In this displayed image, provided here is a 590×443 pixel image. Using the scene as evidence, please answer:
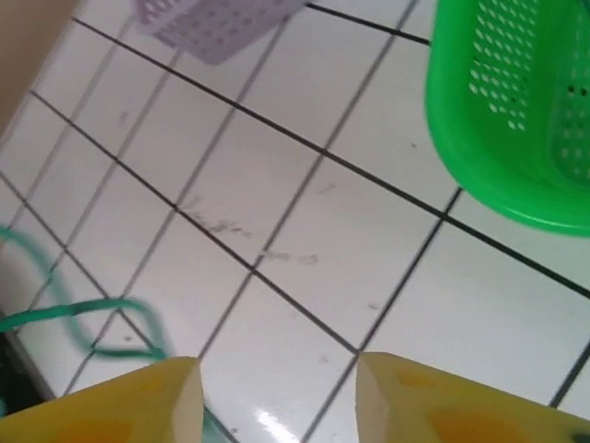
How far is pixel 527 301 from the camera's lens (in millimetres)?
296

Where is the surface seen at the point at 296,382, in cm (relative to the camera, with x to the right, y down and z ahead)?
(0.0, 10.4, 35.3)

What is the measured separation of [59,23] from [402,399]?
67.6 cm

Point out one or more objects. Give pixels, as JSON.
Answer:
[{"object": "green cable", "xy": [68, 315]}]

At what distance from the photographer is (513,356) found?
0.29m

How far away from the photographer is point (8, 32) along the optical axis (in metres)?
0.62

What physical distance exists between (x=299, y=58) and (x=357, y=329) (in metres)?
0.21

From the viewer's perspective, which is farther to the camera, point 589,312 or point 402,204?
point 402,204

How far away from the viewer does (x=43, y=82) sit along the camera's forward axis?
59.6 cm

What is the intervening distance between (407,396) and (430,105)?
0.19 metres

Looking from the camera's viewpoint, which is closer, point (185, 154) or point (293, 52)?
point (293, 52)

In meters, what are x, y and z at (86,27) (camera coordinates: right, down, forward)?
(-0.239, -0.222, 0.579)

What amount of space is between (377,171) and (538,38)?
0.12m

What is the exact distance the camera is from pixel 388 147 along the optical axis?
0.36 meters

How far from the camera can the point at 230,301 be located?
15.46 inches

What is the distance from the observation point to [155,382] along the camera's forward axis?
0.08 metres

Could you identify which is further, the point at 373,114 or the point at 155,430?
the point at 373,114

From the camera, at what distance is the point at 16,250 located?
0.54m
